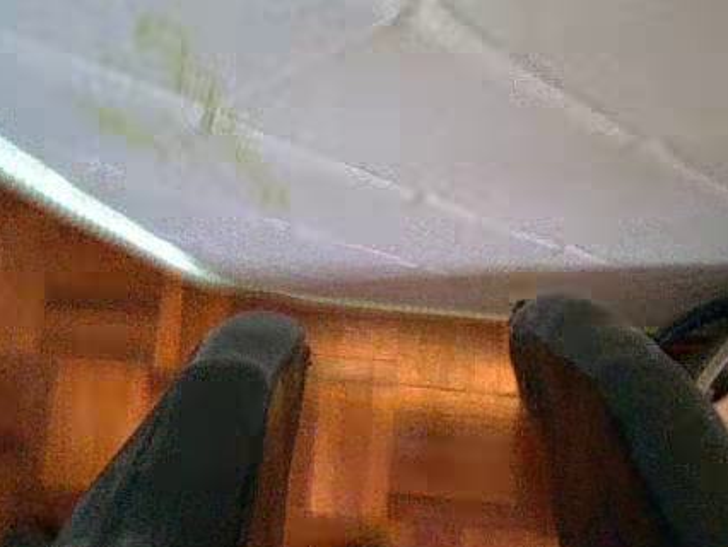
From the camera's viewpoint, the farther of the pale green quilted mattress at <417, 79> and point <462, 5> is the pale green quilted mattress at <417, 79>.
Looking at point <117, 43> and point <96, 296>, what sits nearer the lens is point <117, 43>.
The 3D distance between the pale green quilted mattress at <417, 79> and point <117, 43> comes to 3.4in.
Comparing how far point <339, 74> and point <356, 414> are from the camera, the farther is point <356, 414>.
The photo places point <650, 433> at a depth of 2.5in.
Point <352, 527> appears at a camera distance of 26.6in.
